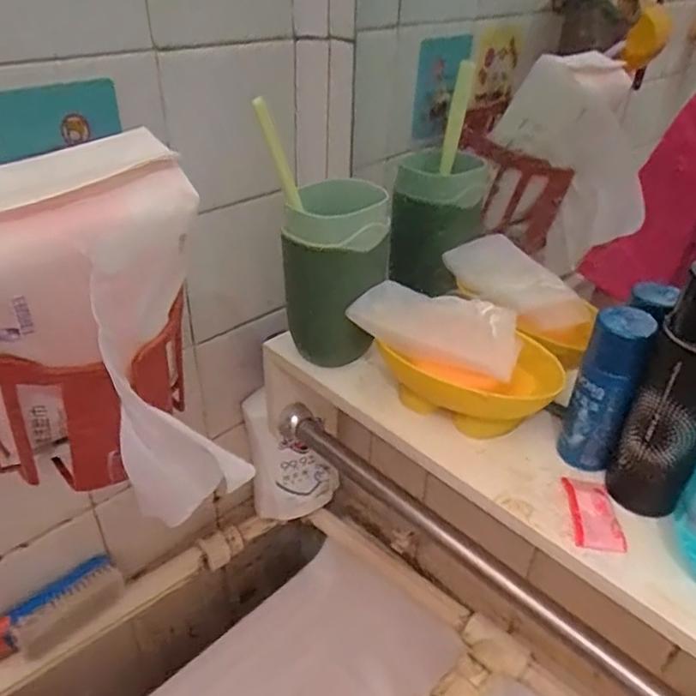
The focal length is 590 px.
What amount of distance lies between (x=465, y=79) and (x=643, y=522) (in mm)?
349

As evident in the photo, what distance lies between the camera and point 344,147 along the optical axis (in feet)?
1.649

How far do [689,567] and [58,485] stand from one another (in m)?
0.420

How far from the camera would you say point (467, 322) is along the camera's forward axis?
363 mm

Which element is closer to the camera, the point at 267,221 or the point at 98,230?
the point at 98,230

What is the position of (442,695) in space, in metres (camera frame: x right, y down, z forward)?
(0.071, 0.262, 0.444)

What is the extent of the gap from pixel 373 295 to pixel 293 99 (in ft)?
0.584

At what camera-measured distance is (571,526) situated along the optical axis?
0.318 m

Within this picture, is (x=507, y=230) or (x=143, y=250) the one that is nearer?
(x=143, y=250)

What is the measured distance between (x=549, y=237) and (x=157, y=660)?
612mm

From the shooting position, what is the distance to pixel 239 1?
1.480 ft

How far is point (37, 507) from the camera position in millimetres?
444

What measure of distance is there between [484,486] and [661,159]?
599 mm

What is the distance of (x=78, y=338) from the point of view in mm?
249

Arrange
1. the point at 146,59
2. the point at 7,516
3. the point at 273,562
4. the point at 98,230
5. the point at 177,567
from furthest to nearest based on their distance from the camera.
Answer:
the point at 273,562, the point at 177,567, the point at 7,516, the point at 146,59, the point at 98,230

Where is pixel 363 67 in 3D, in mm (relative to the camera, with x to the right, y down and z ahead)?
(13, -240, 504)

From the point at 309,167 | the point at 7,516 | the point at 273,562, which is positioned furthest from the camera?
the point at 273,562

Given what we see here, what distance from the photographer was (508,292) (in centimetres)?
40.5

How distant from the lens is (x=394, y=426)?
15.02 inches

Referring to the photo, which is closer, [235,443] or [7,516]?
[7,516]

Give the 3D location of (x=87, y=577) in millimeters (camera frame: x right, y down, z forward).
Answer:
(-214, 189, 486)

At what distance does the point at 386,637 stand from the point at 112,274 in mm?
511

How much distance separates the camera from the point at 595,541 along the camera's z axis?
12.05 inches
